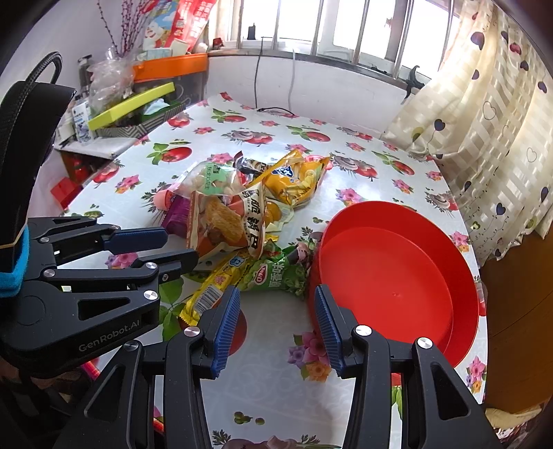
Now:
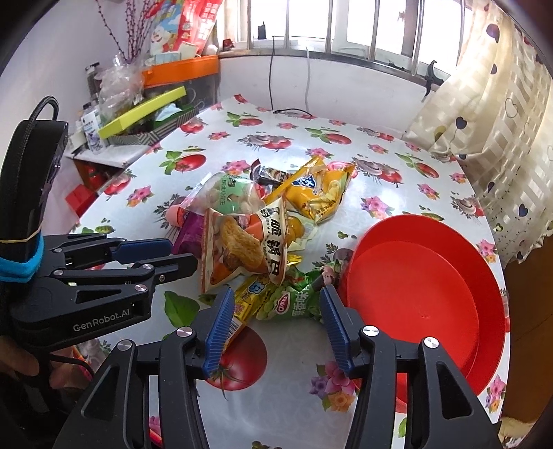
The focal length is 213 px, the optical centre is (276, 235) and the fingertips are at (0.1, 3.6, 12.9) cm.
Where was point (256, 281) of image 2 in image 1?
[237, 255]
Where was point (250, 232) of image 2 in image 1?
[232, 209]
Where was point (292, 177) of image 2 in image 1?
[272, 167]
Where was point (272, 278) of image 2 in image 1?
[251, 252]
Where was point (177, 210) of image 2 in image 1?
[165, 194]
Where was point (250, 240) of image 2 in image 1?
[232, 215]
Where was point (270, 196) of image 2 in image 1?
[251, 183]
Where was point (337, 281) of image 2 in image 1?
[311, 257]
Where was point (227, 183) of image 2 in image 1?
[212, 170]
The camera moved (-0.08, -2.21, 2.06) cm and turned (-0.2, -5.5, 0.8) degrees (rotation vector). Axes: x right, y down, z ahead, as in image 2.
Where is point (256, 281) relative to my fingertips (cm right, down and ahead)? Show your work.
Same point in image 1: (237, 255)
Lens distortion: small
Corrected for the turn = (237, 255) rotated by (0.2, 5.5, -0.8) degrees = (258, 254)
Parallax in y = 254 - 281 = -27 px
Pixels from centre = 254 - 235 = 19 px
Depth = (focal length * move down - pixels from centre * move ahead) / parallax = (213 * (-2.21) - 19 * 2.06) / (-27) = (-470.73 - 39.14) / (-27) = -509.87 / (-27) = 18.9 cm
Right of the camera = (x - centre x) * depth / focal length = (256 - 276) * 18.9 / 213 = -1.8 cm
Down from the camera = (y - centre y) * depth / focal length = (281 - 235) * 18.9 / 213 = 4.1 cm
From the fingertips = (right, down, depth) - fingertips = (-1.8, 4.1, 18.9) - (0.1, 3.6, 12.9) = (-1.9, 0.5, 6.0) cm
Between the fingers? no
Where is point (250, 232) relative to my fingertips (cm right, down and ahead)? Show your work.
Same point in image 1: (232, 209)
Lens distortion: small
Corrected for the turn = (232, 209) rotated by (0.2, 5.5, -0.8) degrees = (253, 209)
Parallax in y = 209 - 232 = -23 px
Pixels from centre = 209 - 235 = -26 px
Depth = (focal length * move down - pixels from centre * move ahead) / parallax = (213 * (-2.21) - (-26) * 2.06) / (-23) = (-470.73 - (-53.56)) / (-23) = -417.17 / (-23) = 18.1 cm
Right of the camera = (x - centre x) * depth / focal length = (250 - 276) * 18.1 / 213 = -2.2 cm
Down from the camera = (y - centre y) * depth / focal length = (232 - 235) * 18.1 / 213 = -0.3 cm
From the fingertips = (right, down, depth) - fingertips = (-2.2, -0.3, 18.1) - (0.1, 3.6, 12.9) = (-2.3, -3.9, 5.2) cm
Between the fingers? no
